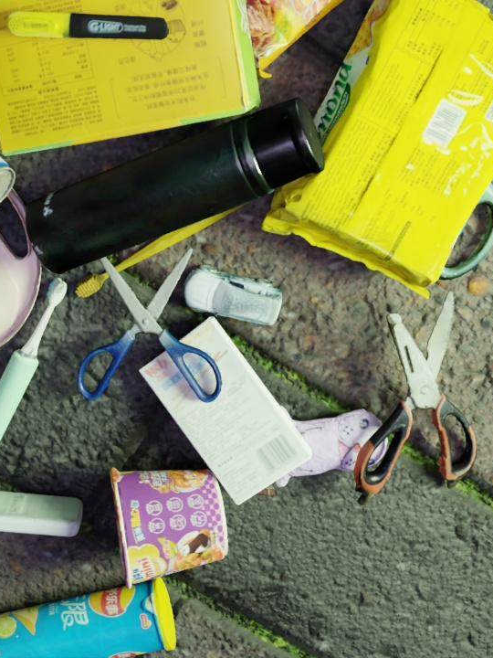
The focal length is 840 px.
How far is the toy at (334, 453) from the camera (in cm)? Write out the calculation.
Opposite edges: (275, 486), (381, 422)
Actual size across the line of sight ≈ 11.7 cm
Apparent size = √((381 − 275)² + (486 − 422)²) = 124 px
Depth = focal length × actual size ÷ apparent size = 840 × 11.7 ÷ 124 = 79.3 cm
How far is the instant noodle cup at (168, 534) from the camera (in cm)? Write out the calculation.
Opposite edges: (131, 471), (131, 587)
Actual size across the line of sight ≈ 10.9 cm
Apparent size = 587 − 471 = 116 px
Depth = focal length × actual size ÷ apparent size = 840 × 10.9 ÷ 116 = 78.9 cm
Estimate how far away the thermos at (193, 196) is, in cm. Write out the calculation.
Opposite edges: (31, 243), (316, 128)
Actual size across the line of sight ≈ 25.2 cm
Apparent size = √((316 − 31)² + (243 − 128)²) = 307 px
Depth = focal length × actual size ÷ apparent size = 840 × 25.2 ÷ 307 = 69.0 cm
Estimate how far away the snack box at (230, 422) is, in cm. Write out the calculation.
Opposite edges: (182, 339), (282, 478)
Actual size across the line of sight ≈ 15.8 cm
Apparent size = √((282 − 182)² + (478 − 339)²) = 171 px
Depth = focal length × actual size ÷ apparent size = 840 × 15.8 ÷ 171 = 77.6 cm
